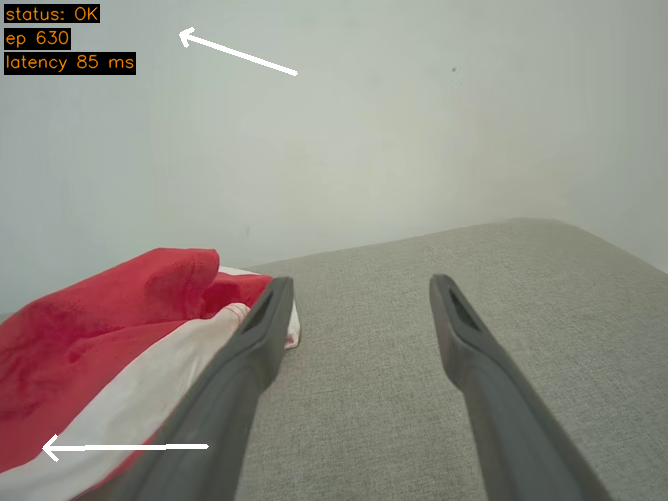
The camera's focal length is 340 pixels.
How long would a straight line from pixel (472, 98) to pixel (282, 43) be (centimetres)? 30.4 cm
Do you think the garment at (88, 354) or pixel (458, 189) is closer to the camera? the garment at (88, 354)
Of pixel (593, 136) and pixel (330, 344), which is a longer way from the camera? pixel (593, 136)
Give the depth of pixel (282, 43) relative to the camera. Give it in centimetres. 53.0 cm
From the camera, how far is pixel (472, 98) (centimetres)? 54.7 cm
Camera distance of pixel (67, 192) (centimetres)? 61.3 cm
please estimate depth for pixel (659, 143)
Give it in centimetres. 55.4 cm
